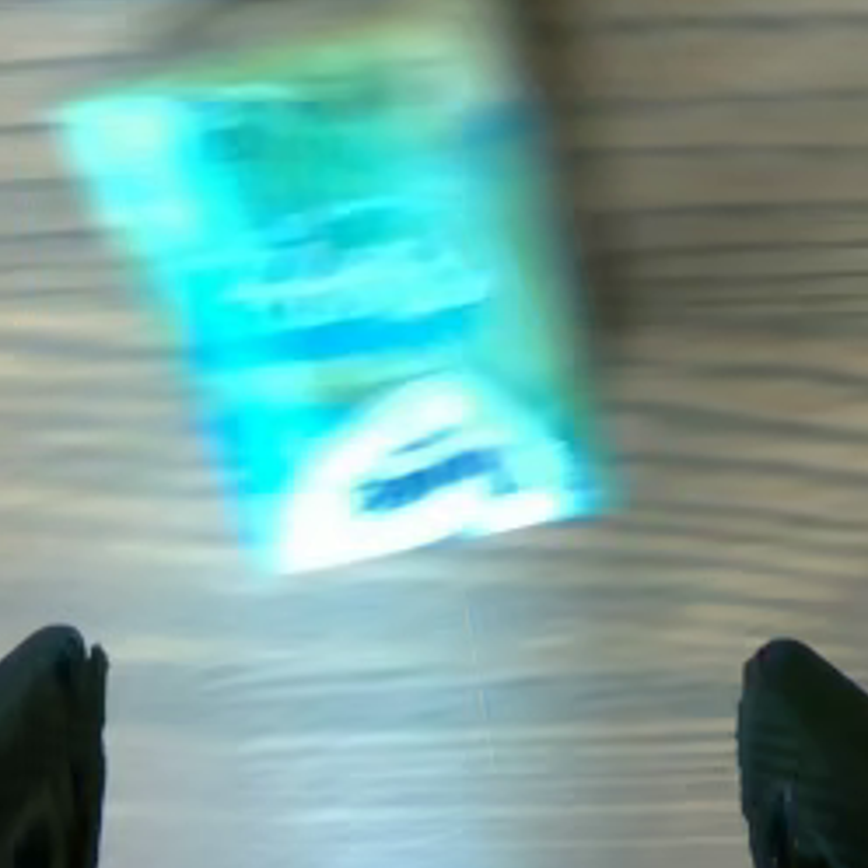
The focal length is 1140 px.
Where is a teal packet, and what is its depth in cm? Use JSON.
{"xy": [309, 176], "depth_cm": 13.5}
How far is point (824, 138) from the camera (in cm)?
15.7
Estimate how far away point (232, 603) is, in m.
0.20
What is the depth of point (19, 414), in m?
0.18
